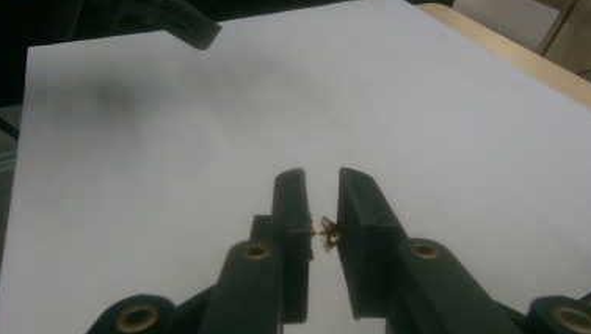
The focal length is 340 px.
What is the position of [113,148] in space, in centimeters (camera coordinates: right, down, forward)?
(-15.2, -1.6, 28.3)

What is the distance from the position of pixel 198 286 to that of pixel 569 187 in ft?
0.957

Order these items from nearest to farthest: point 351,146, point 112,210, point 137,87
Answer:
1. point 112,210
2. point 351,146
3. point 137,87

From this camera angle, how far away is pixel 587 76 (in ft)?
5.681

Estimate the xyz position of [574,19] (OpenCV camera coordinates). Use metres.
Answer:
(1.159, -0.612, 1.434)

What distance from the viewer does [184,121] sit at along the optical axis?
0.311 metres

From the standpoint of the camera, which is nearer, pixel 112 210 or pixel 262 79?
pixel 112 210

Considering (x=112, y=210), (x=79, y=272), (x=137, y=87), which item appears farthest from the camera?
(x=137, y=87)

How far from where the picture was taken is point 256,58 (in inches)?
15.43

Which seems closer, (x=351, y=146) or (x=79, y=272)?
(x=79, y=272)

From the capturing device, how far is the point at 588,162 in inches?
11.53

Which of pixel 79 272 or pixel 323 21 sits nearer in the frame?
pixel 79 272

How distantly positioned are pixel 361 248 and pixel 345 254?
0.014 m

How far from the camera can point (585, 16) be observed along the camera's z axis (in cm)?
142.6

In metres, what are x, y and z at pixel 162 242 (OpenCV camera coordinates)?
(-0.088, 0.050, 0.223)

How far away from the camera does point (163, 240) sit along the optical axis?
0.223 metres

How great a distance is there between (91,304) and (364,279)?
0.184 metres

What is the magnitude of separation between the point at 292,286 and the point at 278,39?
0.396 metres

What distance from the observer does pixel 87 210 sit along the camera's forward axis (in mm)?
238

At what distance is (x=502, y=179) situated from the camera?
0.905 feet

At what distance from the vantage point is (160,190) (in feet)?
0.832

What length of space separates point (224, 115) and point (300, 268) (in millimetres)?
262

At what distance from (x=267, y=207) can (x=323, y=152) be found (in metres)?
0.074
